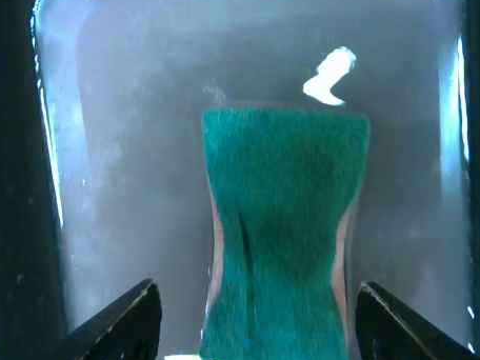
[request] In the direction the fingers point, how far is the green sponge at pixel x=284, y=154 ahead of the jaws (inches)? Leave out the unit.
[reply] 1.2
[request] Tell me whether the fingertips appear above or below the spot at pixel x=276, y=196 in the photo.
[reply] below
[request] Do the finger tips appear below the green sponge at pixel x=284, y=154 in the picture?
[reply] yes
